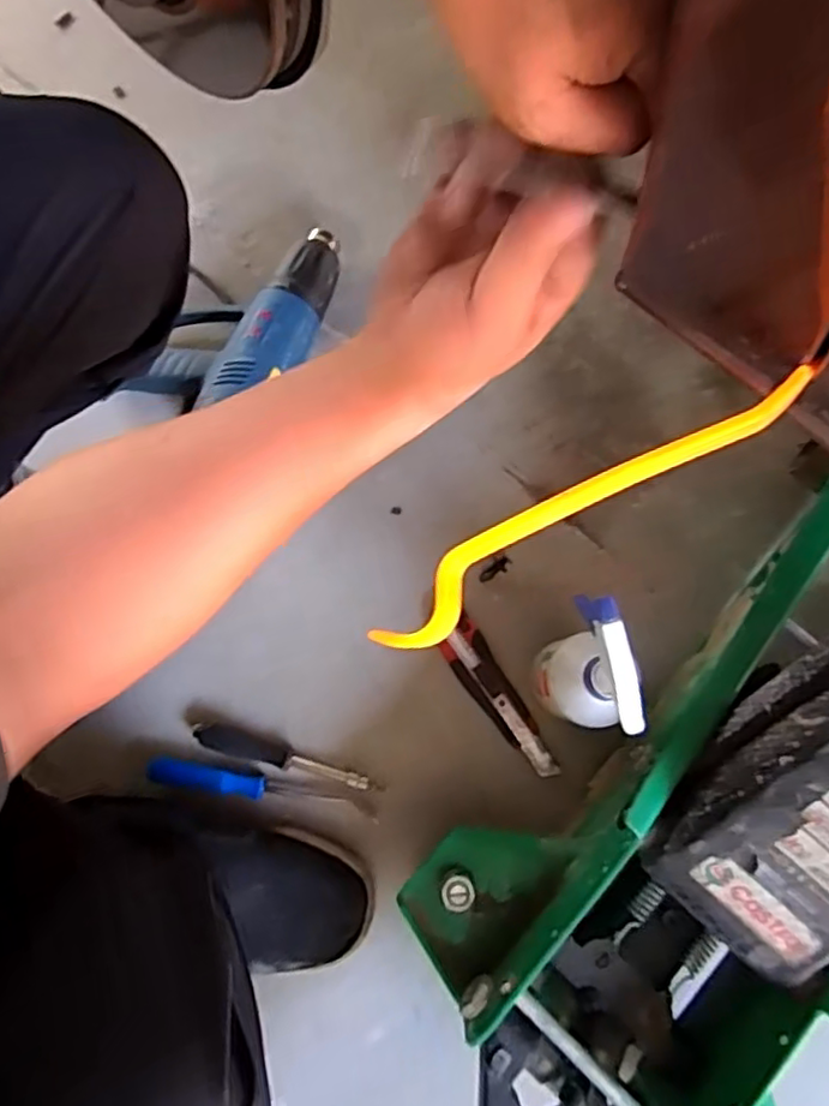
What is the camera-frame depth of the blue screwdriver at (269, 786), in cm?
63.9
